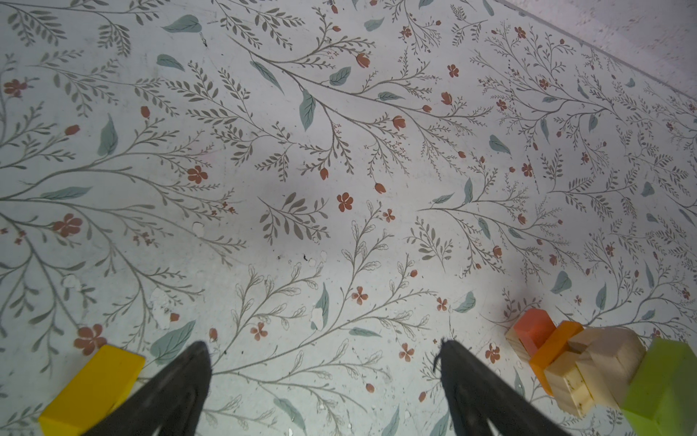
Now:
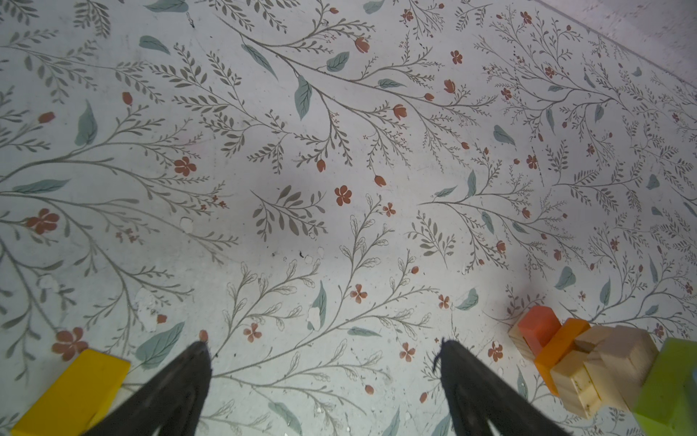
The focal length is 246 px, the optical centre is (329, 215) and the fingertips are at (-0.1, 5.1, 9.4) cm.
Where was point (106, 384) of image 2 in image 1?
[123, 378]
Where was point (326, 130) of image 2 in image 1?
[329, 140]
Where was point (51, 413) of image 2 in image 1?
[74, 402]
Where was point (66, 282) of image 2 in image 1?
[88, 282]
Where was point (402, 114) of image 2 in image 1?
[401, 125]
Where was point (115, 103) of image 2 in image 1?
[134, 117]
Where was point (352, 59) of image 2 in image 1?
[354, 73]
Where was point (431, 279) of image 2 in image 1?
[429, 283]
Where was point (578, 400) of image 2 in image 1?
[571, 399]
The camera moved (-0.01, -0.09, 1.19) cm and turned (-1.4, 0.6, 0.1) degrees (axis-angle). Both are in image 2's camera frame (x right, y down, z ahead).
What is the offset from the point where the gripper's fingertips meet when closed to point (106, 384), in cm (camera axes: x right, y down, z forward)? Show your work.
Same point in image 1: (123, 378)
Lens distortion: small
Corrected for the turn = (123, 378) rotated by (1.4, -0.6, -0.1) degrees = (122, 371)
Disparity in x = 122 - 106 = 16 px
Pixels from centre = 122 - 329 = -207 px
Depth = (focal length * move right - pixels from centre * move ahead) / disparity = (246 * (-0.01) - (-207) * 1.19) / 16 = (-2.46 - (-246.33)) / 16 = 243.87 / 16 = 15.2 cm
Right of the camera ~ -13.7 cm
Down from the camera ~ 9.9 cm
Offset = (right, down, depth) - fingertips = (-13.7, 9.9, 15.2) - (-0.1, 5.1, 9.4) = (-13.6, 4.8, 5.8) cm
Between the fingers? no
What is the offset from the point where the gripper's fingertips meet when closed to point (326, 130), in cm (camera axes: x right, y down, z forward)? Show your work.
Same point in image 1: (329, 140)
Lens distortion: small
Corrected for the turn = (329, 140) rotated by (1.4, -0.6, -0.1) degrees = (326, 133)
Disparity in y = 133 - 130 = 3 px, too small to triangulate
Estimated depth ~ 22.4 cm
Right of the camera ~ -0.2 cm
Down from the camera ~ -7.3 cm
Offset = (right, down, depth) - fingertips = (-0.2, -7.3, 22.4) - (-0.1, 5.1, 9.4) = (-0.1, -12.4, 13.0) cm
Between the fingers? no
